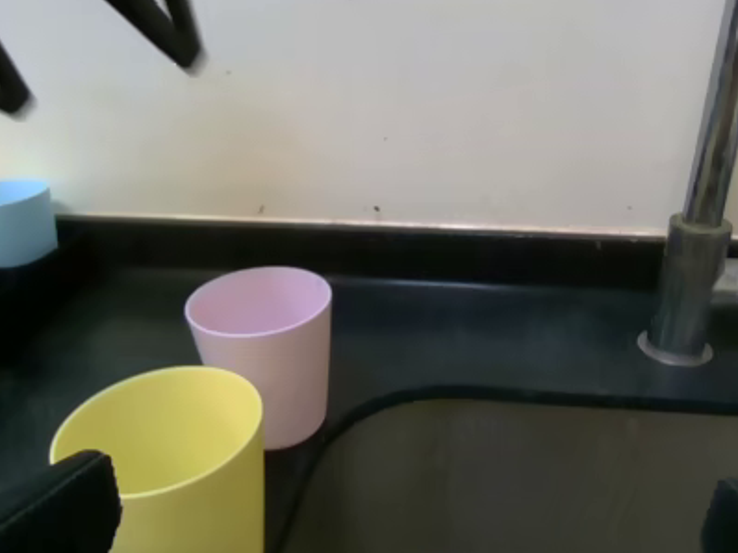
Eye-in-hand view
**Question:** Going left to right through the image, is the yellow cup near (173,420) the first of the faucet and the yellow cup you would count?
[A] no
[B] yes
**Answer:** [B] yes

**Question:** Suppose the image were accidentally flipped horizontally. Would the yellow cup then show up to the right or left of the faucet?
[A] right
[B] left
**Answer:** [A] right

